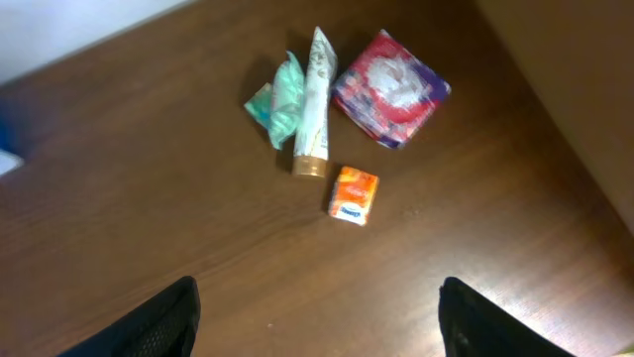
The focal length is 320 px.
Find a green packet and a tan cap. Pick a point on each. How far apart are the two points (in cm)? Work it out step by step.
Green packet: at (273, 107), depth ≈ 42.7 cm
Tan cap: at (309, 165), depth ≈ 45.5 cm
Difference across the image ≈ 8.9 cm
Depth difference = 45.5 - 42.7 = 2.8 cm
Distance = √(difference across the image² + depth difference²) = √(8.9² + 2.8²) = 9.3 cm
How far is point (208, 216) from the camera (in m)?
0.481
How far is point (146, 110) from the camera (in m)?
0.507
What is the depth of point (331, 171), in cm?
50.0
